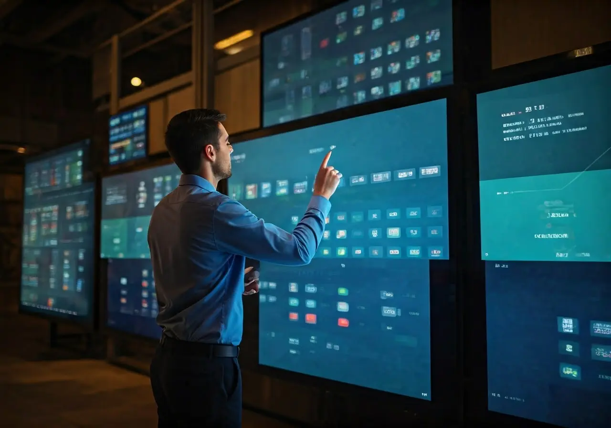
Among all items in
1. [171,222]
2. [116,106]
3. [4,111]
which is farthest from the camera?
[4,111]

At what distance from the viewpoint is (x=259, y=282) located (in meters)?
2.59

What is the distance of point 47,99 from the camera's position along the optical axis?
6539 millimetres

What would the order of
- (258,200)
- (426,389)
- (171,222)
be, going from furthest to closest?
(258,200) > (426,389) > (171,222)

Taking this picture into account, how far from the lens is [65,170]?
4.46m

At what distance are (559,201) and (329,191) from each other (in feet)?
2.26

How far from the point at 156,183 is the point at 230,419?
7.46 ft

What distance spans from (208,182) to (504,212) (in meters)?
0.93

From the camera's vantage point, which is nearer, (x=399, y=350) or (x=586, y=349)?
(x=586, y=349)

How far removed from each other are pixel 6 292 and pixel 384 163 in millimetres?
6784

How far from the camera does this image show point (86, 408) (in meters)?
3.01

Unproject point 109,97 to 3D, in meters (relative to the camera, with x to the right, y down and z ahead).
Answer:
(-1.69, -1.00, 4.72)

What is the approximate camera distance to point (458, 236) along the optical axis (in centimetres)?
184

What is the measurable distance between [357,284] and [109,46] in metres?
3.61

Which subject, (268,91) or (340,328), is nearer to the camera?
(340,328)

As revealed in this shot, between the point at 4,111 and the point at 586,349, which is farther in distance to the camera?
the point at 4,111

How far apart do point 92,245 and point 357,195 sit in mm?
2633

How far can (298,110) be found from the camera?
8.43 ft

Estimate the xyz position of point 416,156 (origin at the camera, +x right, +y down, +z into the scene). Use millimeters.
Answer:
(405, -207, 1984)

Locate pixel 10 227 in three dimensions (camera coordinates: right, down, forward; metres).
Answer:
(-4.00, 0.18, 7.41)

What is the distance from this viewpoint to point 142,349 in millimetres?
4066

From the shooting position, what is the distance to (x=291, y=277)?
95.6 inches

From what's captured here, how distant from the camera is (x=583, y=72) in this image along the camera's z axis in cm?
161
